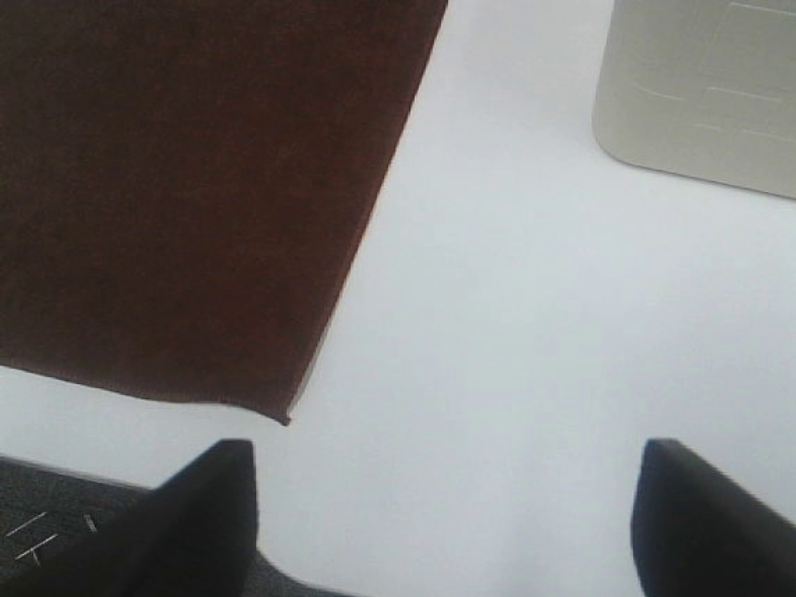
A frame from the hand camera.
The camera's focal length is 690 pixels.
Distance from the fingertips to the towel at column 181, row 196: 13 inches.
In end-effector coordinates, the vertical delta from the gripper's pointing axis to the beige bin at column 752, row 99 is 2 inches up.
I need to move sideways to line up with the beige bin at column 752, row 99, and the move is 6 inches right.
